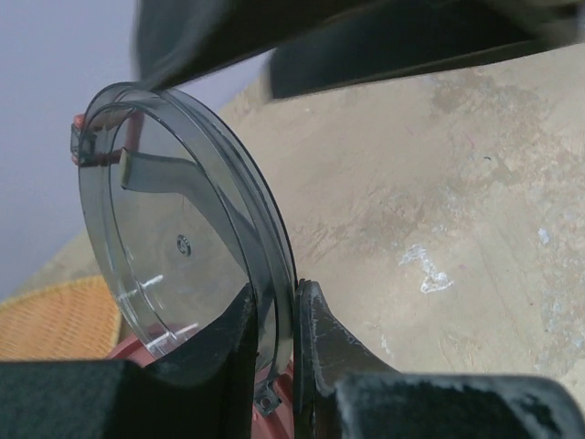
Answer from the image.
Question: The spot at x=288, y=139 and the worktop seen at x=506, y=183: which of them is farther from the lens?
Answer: the spot at x=288, y=139

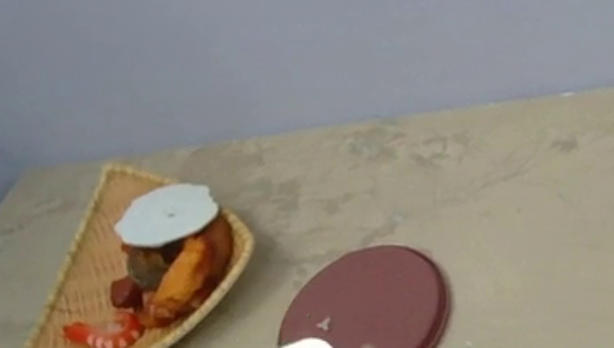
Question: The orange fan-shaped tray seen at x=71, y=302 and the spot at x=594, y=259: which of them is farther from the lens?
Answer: the orange fan-shaped tray seen at x=71, y=302

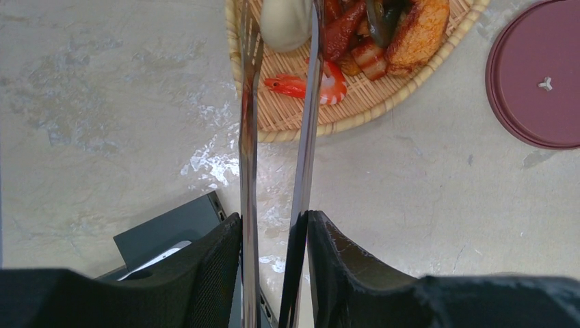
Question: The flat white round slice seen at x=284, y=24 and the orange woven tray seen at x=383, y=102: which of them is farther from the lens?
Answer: the orange woven tray

